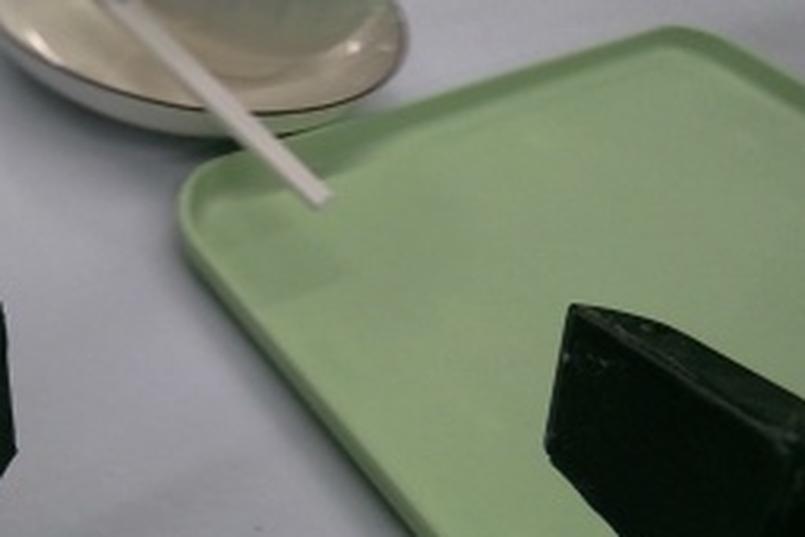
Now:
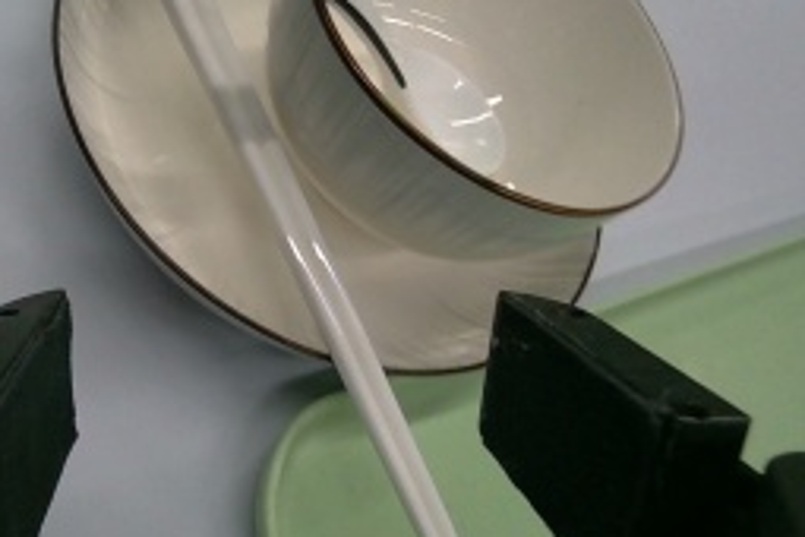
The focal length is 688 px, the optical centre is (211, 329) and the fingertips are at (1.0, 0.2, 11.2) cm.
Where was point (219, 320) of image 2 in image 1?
[129, 147]
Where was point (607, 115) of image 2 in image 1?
out of view
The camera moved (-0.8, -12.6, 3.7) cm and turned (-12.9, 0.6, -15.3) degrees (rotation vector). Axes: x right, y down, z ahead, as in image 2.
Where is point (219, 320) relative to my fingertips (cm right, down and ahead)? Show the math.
In image 1: (129, 147)
Lens distortion: small
Corrected for the turn = (129, 147) rotated by (12.9, -0.6, 15.3) degrees = (191, -49)
Disparity in y = -49 − 320 = -369 px
Pixels from centre = -49 − 329 = -378 px
Depth = (focal length × move down − pixels from centre × move ahead) ÷ disparity = (688 × (-12.6) − (-378) × 3.7) ÷ (-369) = (-8668.8 − (-1398.6)) ÷ (-369) = -7270.2 ÷ (-369) = 19.7 cm
Right of the camera = (x − centre x) × depth ÷ focal length = (219 − 211) × 19.7 ÷ 688 = 0.2 cm
Down from the camera = (y − centre y) × depth ÷ focal length = (320 − 329) × 19.7 ÷ 688 = -0.3 cm
Offset = (right, down, depth) − fingertips = (0.2, -0.3, 19.7) − (1.0, 0.2, 11.2) = (-0.8, -0.5, 8.5) cm
Would the fingertips close on that exact spot? no
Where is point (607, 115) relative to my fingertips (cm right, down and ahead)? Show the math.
In image 1: out of view, so can't triangulate
Depth by eye ≈ 20.1 cm
Right of the camera = (x − centre x) × depth ÷ focal length = (607 − 211) × 20.1 ÷ 688 = 11.6 cm
Down from the camera = (y − centre y) × depth ÷ focal length = (115 − 329) × 20.1 ÷ 688 = -6.3 cm
Offset = (right, down, depth) − fingertips = (11.6, -6.3, 20.1) − (1.0, 0.2, 11.2) = (10.6, -6.5, 8.9) cm
Would the fingertips close on that exact spot? no
